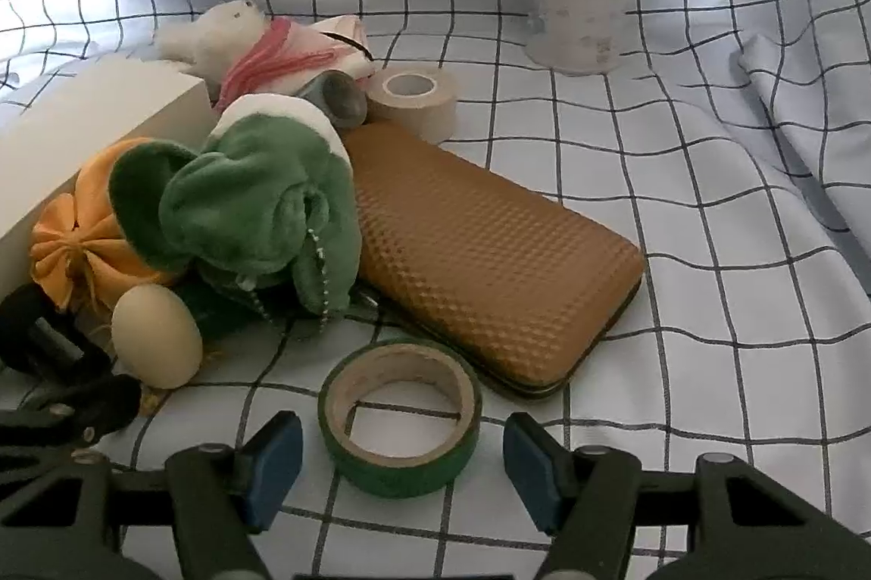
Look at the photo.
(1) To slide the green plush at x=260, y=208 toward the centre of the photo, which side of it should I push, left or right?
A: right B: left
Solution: B
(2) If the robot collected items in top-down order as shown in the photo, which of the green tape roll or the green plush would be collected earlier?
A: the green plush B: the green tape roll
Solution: A
